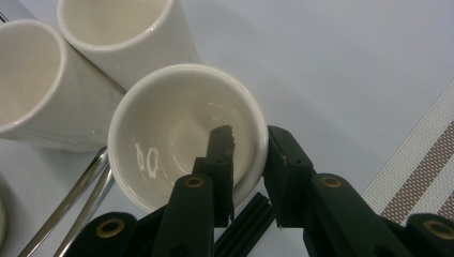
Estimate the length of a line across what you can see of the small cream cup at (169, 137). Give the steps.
Real size ≈ 6.0 cm
Opposite edges: (108, 142), (267, 130)
Size in the image = sqrt((267 - 108)^2 + (142 - 130)^2) = 159 px
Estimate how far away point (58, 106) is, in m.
0.113
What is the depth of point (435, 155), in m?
0.146
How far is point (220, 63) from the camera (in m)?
0.180
